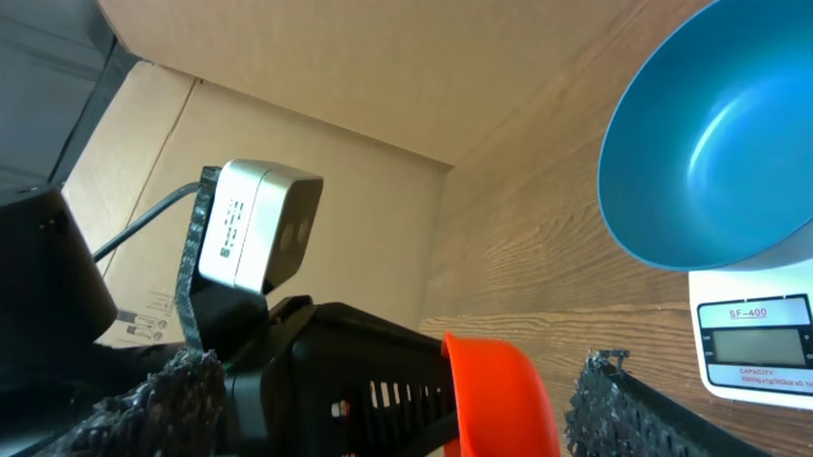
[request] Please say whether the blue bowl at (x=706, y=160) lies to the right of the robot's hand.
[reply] Yes.
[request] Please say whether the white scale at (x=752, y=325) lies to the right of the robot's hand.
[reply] Yes.
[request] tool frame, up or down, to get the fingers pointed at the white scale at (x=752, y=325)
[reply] It's down in the gripper's frame.
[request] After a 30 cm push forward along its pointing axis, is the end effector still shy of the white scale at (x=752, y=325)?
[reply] No.
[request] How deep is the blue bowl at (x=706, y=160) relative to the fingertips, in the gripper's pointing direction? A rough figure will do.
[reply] Around 22 cm forward.
